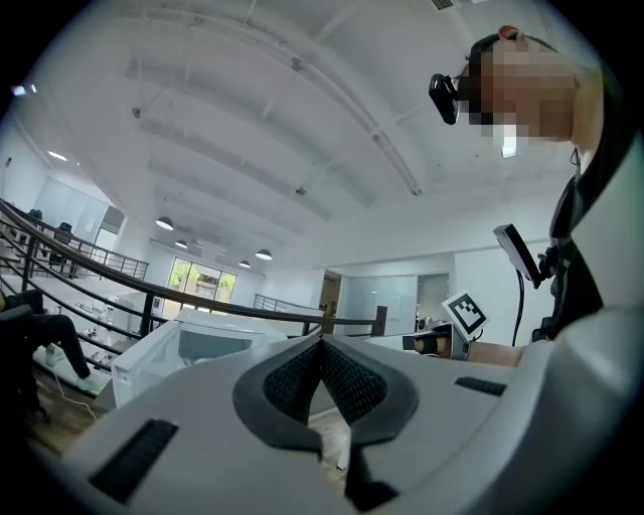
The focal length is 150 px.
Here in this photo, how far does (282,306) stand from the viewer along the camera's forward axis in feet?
18.169

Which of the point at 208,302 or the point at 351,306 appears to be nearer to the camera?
the point at 208,302

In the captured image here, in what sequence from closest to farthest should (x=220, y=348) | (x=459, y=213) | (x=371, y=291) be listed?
(x=220, y=348)
(x=459, y=213)
(x=371, y=291)

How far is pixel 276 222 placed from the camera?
4.974 m

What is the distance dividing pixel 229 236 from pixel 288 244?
9.112 feet

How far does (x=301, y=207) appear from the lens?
14.226 feet

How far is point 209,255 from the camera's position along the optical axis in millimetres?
5743

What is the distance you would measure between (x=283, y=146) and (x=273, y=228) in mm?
3487

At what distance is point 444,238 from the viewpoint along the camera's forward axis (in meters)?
2.193

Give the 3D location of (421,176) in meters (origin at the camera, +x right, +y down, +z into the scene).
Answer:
(1.789, -1.499, 2.283)

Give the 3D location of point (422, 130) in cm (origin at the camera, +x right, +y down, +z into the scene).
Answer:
(144.5, -187.1, 157.5)

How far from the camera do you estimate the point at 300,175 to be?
3.227 m

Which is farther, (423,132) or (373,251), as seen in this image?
(373,251)

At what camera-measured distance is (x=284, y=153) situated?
2682 millimetres

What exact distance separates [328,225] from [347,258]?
4.558 ft

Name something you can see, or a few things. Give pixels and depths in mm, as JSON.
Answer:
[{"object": "microwave", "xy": [196, 343], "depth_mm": 551}]

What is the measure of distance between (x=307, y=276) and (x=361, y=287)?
1.958 meters

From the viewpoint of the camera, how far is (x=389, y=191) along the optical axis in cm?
304.8
